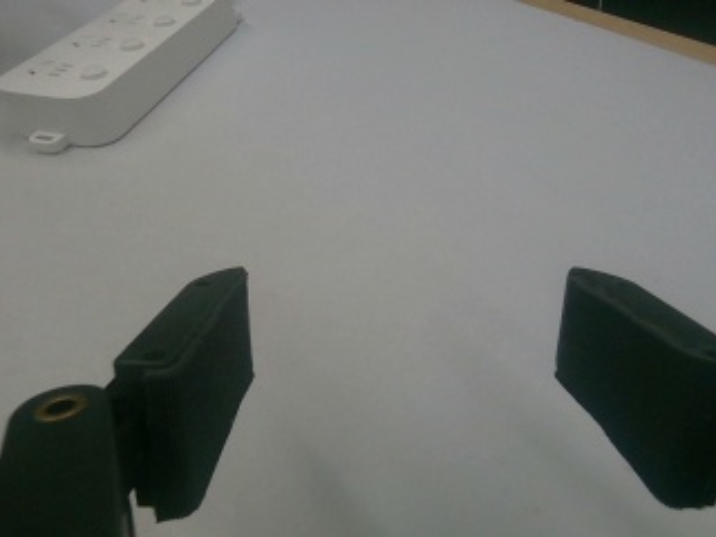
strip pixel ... (117, 61)
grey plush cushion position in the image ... no grey plush cushion in this image
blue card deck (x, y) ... not in this picture
